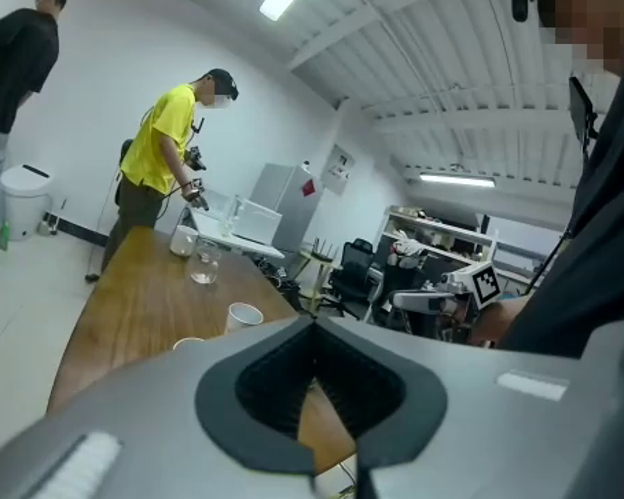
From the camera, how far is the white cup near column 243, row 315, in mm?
449
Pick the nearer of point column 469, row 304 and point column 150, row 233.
point column 469, row 304
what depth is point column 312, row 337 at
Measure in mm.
108
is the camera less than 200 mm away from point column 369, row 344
yes
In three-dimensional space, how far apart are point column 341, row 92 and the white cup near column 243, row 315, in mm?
3092
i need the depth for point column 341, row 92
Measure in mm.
2385
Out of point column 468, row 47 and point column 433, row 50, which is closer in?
point column 468, row 47
